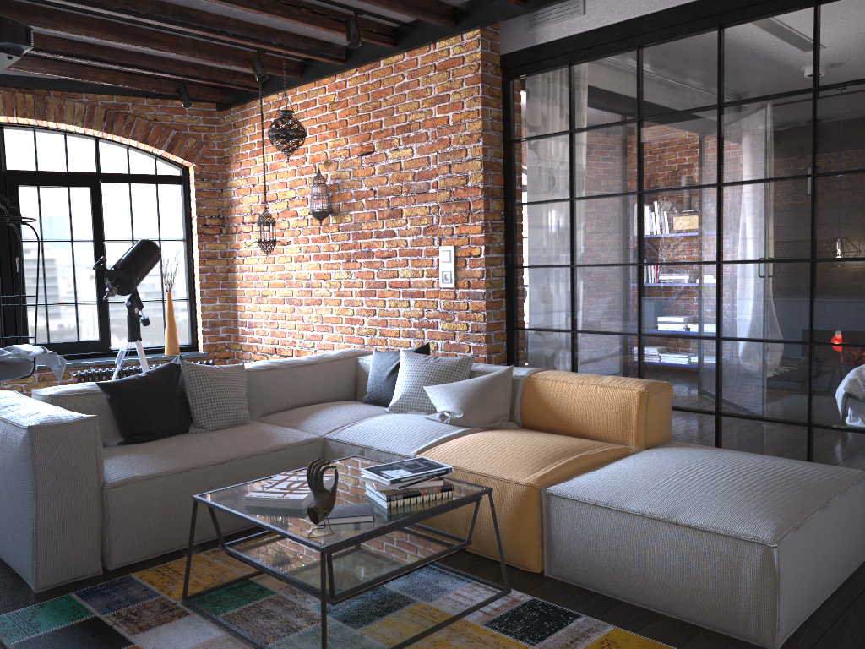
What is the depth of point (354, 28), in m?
4.38
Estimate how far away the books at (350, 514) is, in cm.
240.8
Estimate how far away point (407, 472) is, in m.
2.62
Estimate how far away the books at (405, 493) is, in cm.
262.5
